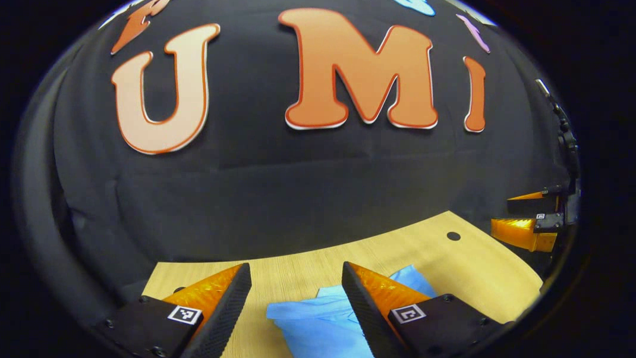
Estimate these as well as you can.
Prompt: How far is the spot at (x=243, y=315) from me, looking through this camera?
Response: 28.9 centimetres.

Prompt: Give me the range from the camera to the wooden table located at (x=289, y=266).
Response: 46.4 centimetres.

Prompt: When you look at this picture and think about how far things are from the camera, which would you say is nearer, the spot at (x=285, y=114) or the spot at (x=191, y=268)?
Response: The spot at (x=285, y=114).

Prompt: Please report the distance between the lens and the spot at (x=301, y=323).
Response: 27.4 centimetres.

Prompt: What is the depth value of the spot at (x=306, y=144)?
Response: 35.4 centimetres.

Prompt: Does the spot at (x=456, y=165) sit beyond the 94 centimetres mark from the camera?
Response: No.

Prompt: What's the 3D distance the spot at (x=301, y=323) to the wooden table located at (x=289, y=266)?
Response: 20.5 centimetres.

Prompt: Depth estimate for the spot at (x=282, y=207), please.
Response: 40.6 centimetres.

